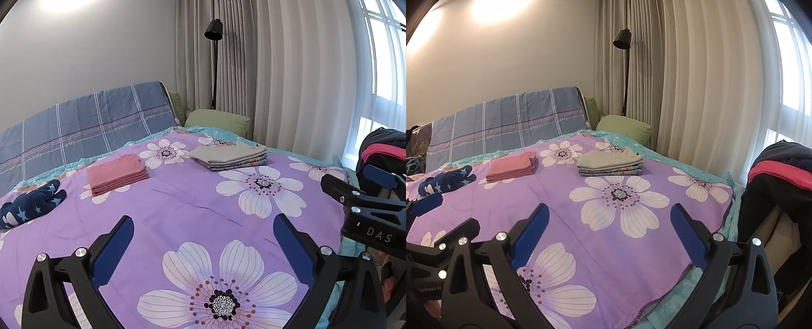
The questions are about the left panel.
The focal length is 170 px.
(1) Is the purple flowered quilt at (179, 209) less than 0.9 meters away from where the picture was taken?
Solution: yes
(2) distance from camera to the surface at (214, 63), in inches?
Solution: 46.8 inches, roughly.
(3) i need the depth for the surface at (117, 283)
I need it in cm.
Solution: The camera is 19.6 centimeters from the surface at (117, 283).
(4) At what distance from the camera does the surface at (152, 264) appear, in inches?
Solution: It's roughly 9.3 inches from the lens.
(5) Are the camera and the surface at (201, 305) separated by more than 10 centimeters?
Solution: yes
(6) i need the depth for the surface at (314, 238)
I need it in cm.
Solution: The camera is 25.6 centimeters from the surface at (314, 238).
